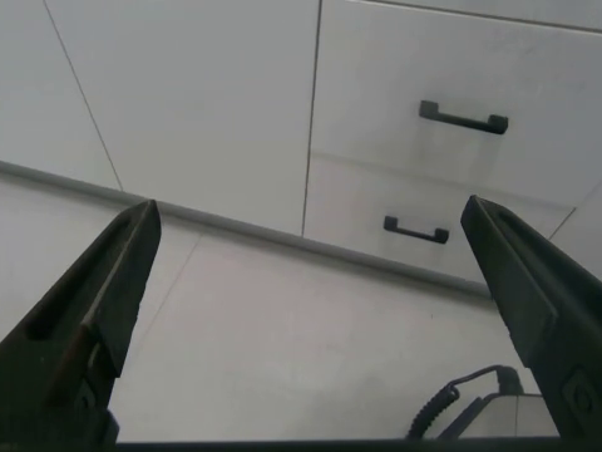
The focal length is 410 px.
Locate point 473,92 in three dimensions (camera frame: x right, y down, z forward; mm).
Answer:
(206, -160, 501)

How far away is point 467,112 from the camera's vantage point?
52.3 cm

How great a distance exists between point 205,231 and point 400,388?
512 millimetres

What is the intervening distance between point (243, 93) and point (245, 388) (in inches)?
19.22

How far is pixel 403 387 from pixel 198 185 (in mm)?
522

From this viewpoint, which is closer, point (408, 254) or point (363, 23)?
point (363, 23)

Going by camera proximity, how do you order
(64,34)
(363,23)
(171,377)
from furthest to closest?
1. (171,377)
2. (64,34)
3. (363,23)

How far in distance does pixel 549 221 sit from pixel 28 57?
0.851m

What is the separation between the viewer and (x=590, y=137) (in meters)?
0.510

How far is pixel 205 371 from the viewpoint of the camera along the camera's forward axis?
71.6 centimetres

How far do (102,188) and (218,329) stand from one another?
0.428m

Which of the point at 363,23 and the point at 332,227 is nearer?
the point at 363,23

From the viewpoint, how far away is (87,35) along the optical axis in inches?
22.66

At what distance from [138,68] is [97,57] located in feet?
0.224

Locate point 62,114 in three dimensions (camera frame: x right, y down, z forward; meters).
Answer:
(-0.428, -0.198, 0.708)

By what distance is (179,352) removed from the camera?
2.404 feet

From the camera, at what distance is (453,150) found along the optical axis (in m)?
0.567

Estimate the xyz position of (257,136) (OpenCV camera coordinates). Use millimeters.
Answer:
(-69, -138, 634)

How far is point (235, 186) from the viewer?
73.2cm

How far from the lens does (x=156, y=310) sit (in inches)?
30.69

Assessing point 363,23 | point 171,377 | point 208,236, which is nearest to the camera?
point 363,23

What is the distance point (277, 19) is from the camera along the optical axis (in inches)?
19.45
